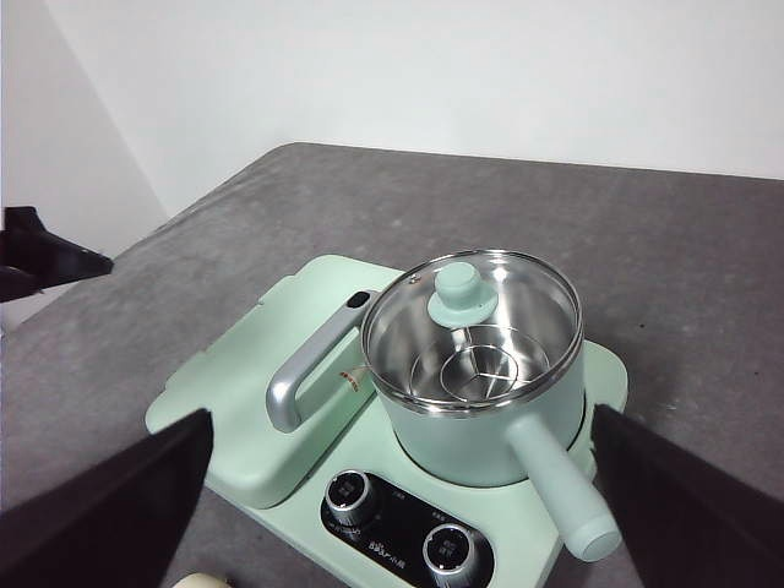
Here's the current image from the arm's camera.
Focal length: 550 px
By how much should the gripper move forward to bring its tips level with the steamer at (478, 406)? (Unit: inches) 7.2 inches
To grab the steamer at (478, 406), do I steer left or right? right
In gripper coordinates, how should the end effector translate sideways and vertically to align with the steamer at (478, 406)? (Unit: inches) right by 1.8 inches; down by 4.5 inches
